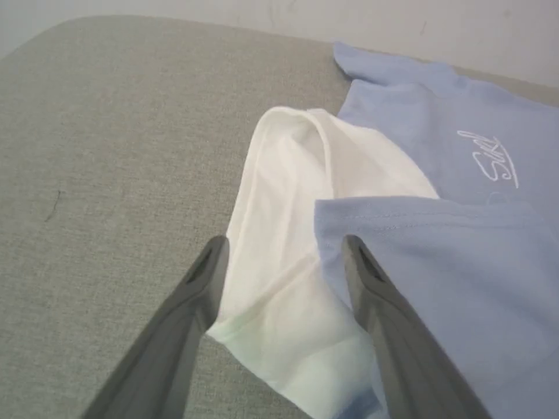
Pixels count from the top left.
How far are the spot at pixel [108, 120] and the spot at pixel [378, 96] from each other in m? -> 0.229
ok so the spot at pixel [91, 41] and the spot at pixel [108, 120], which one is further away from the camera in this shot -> spot at pixel [91, 41]
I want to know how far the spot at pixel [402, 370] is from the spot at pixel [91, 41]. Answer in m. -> 0.417
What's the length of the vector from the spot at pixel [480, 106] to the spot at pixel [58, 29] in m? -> 0.480
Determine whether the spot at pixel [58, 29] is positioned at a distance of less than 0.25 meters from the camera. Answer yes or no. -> No.
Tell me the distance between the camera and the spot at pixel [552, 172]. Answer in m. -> 0.221
